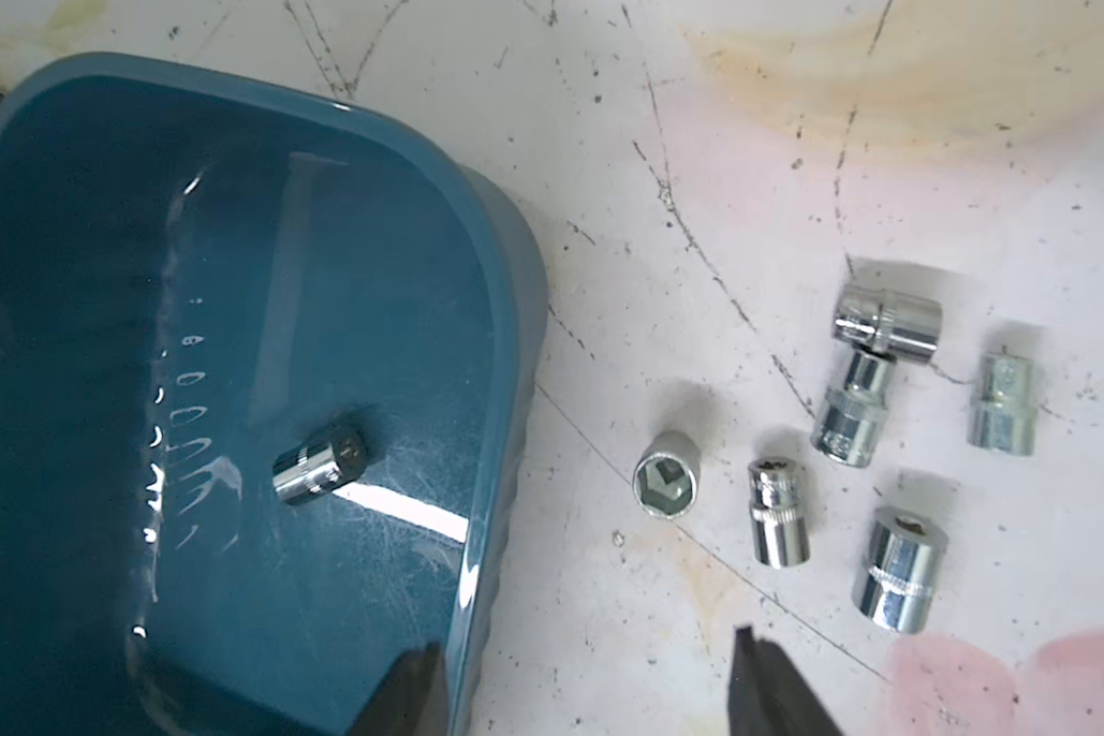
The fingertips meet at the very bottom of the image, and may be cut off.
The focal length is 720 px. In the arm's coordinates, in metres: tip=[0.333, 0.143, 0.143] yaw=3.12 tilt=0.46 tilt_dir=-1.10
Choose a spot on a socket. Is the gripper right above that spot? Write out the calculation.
Socket: pixel (317, 472)
Spot straight below the gripper: (677, 439)
Offset right in the picture ≈ -0.117 m
Offset up in the picture ≈ -0.019 m
Picture right, in the arm's axes = (cos(yaw), sin(yaw)) = (cos(3.12), sin(3.12)) = (-1.000, 0.022)
Picture up, in the arm's axes = (-sin(yaw), cos(yaw)) = (-0.022, -1.000)
Move = offset right × picture right + offset up × picture up = -0.117 × (-1.000, 0.022) + (-0.019) × (-0.022, -1.000) = (0.117, 0.016) m
Target = tip + move = (0.333, 0.143) + (0.117, 0.016) = (0.450, 0.159) m
Distance to move = √(0.117² + 0.016²) = 0.118 m
Lined up (within 0.02 m)? 0.118 ≥ 0.02, so no
